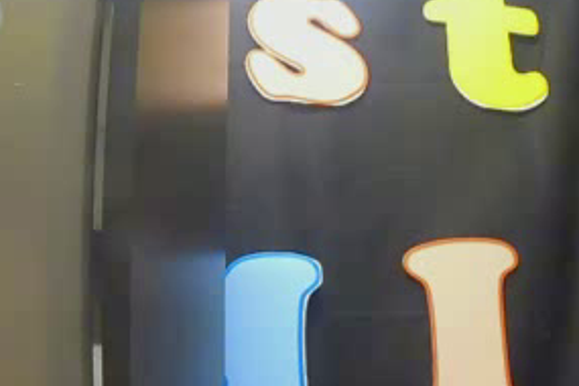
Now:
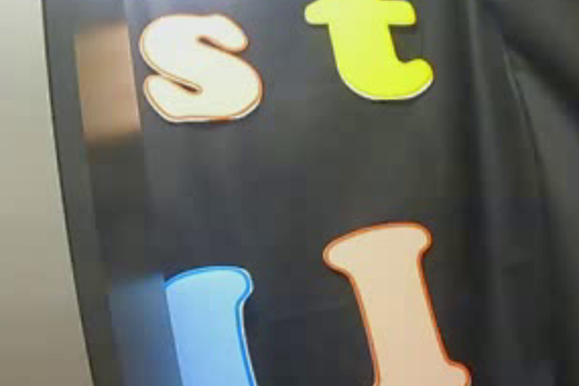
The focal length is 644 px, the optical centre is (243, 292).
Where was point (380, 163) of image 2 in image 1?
[480, 174]
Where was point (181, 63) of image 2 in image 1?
[287, 42]
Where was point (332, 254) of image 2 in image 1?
[412, 261]
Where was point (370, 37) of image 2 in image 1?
[488, 42]
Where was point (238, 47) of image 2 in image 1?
[349, 34]
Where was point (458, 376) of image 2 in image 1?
out of view
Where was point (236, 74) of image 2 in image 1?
[343, 60]
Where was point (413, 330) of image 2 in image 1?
[482, 352]
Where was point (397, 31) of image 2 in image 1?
[517, 40]
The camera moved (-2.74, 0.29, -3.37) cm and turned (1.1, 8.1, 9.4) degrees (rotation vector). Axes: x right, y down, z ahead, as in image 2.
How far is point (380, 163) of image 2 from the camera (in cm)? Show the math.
Match in image 1: (480, 174)
Lens distortion: too large to triangulate
Depth by eye ≈ 98.4 cm
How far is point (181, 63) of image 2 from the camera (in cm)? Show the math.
Match in image 1: (287, 42)
Lens distortion: too large to triangulate
Depth by eye ≈ 93.0 cm
